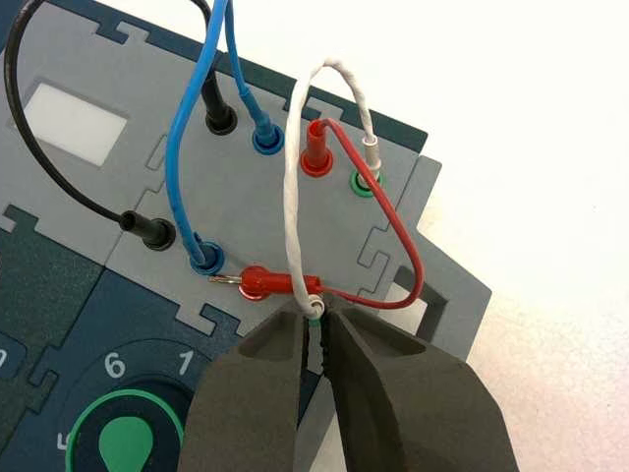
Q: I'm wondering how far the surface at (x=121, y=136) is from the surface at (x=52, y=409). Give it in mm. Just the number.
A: 117
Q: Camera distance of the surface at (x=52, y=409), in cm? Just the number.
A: 15.9
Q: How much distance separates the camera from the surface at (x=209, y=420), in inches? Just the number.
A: 2.7
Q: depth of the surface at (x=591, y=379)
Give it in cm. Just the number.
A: 24.8
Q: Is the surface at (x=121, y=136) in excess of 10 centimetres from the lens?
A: Yes.
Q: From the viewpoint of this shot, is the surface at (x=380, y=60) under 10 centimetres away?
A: No.
